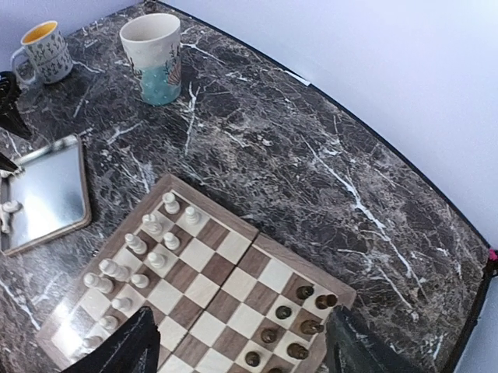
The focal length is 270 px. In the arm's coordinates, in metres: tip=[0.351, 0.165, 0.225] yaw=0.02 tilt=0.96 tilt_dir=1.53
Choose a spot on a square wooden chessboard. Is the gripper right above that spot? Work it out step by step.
Square wooden chessboard: pixel (220, 287)
Spot straight below the gripper: (227, 322)
Error right in the image ≈ -0.007 m
Error up in the image ≈ 0.040 m
Image right, in the arm's axes = (cos(yaw), sin(yaw)) = (cos(0.02), sin(0.02)) = (1.000, 0.020)
Image up, in the arm's axes = (-sin(yaw), cos(yaw)) = (-0.020, 1.000)
Move = error right × image right + error up × image up = -0.007 × (1.000, 0.020) + 0.040 × (-0.020, 1.000) = (-0.008, 0.040) m
New position = tip + move = (0.351, 0.165) + (-0.008, 0.040) = (0.343, 0.205) m
Length of the move = √((-0.008)² + 0.040²) = 0.041 m
Lined up (within 0.02 m)? 0.041 ≥ 0.02, so no
